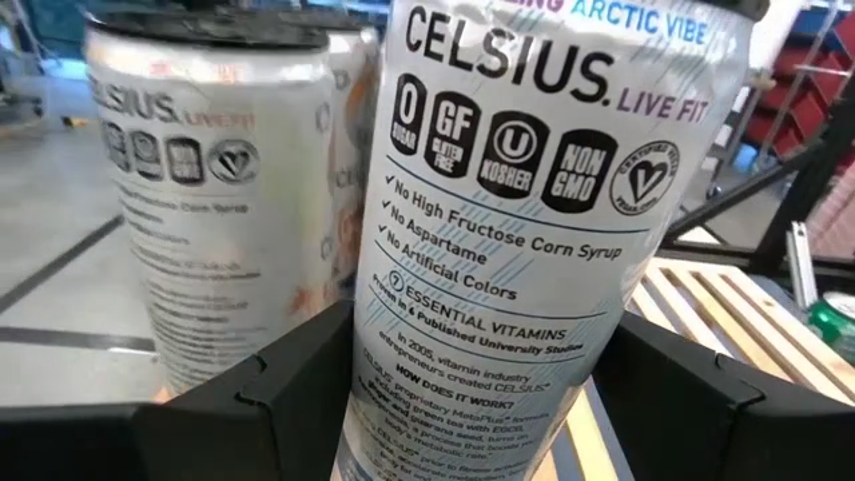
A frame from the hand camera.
Q: Gripper needs to face the canned beverage @ (211, 84). What's the shift across and up/down?
A: Left 5.7 cm, up 5.6 cm
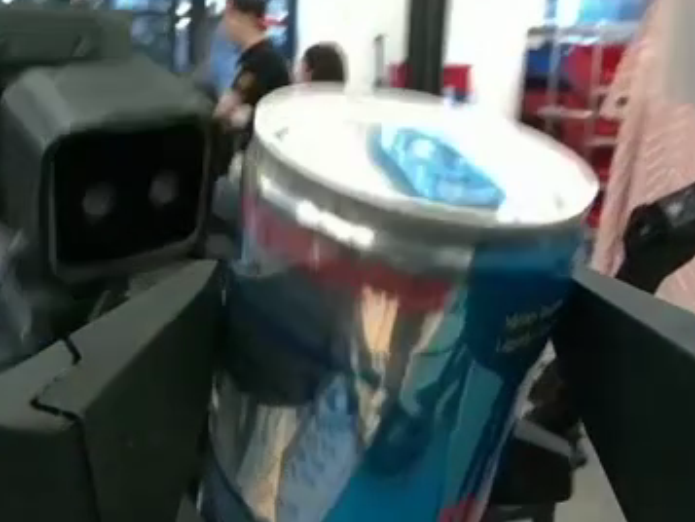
Q: Gripper needs to face the can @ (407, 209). What's the shift across and up/down?
A: Right 0.1 cm, up 2.4 cm
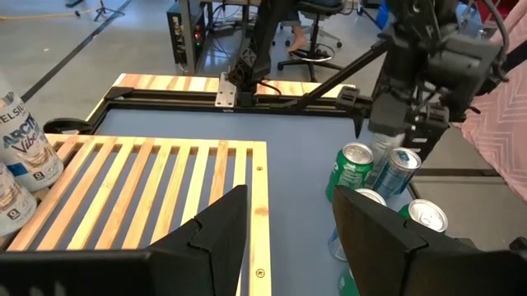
Q: Gripper needs to face the white can @ (17, 200). What's the shift across and up/down?
A: Left 26.2 cm, down 8.3 cm
